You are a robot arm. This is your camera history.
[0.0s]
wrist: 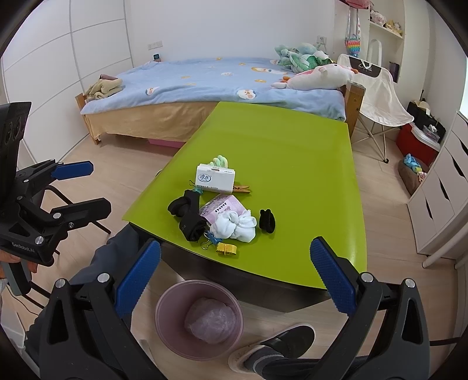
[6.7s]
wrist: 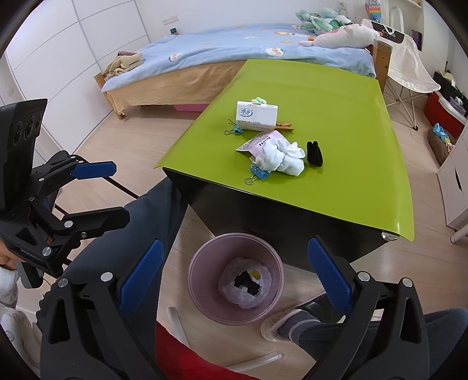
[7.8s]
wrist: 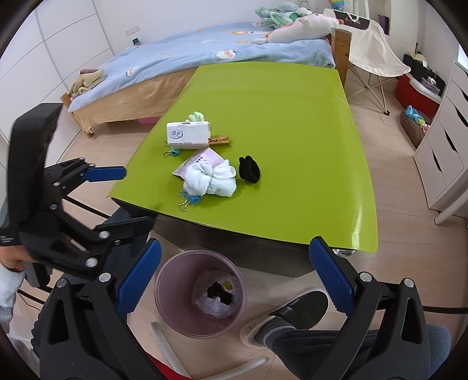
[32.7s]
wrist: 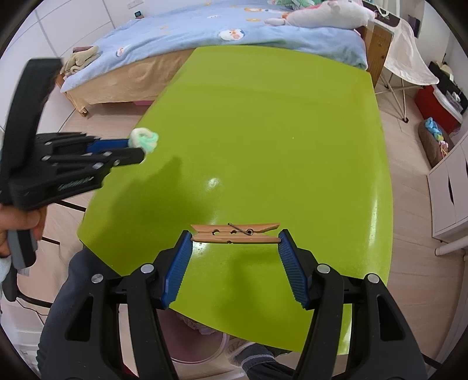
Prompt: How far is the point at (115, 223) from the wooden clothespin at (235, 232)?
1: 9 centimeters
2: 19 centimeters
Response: 2: 19 centimeters

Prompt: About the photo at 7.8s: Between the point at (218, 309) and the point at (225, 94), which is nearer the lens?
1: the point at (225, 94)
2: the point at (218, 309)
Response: 1: the point at (225, 94)

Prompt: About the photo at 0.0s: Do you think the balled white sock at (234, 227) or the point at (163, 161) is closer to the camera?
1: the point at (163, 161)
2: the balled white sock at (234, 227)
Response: 2: the balled white sock at (234, 227)

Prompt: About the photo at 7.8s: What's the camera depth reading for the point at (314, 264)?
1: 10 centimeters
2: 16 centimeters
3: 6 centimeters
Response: 1: 10 centimeters

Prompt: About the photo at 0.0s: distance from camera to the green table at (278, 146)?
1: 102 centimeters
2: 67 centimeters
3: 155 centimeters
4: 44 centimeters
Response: 4: 44 centimeters

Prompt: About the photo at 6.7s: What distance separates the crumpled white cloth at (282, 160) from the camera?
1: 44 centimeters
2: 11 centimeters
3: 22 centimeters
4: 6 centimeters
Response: 3: 22 centimeters

